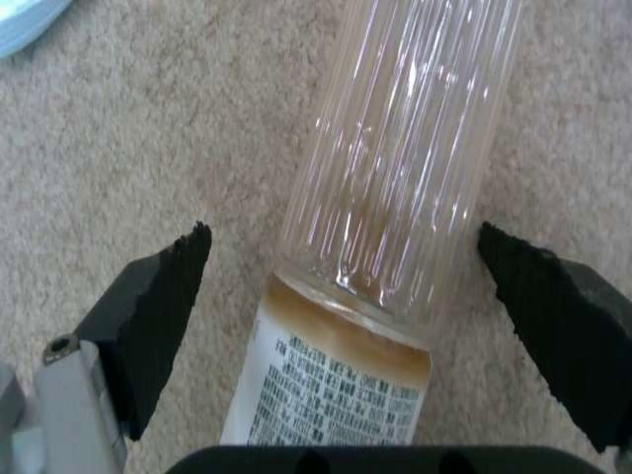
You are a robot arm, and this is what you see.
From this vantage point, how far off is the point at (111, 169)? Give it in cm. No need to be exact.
15 cm
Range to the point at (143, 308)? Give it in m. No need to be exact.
0.08 m
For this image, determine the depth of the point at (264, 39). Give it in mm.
142 mm
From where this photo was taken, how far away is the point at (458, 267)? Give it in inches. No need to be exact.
5 in
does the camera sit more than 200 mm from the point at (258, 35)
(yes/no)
No
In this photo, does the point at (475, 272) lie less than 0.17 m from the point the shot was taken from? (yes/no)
Yes
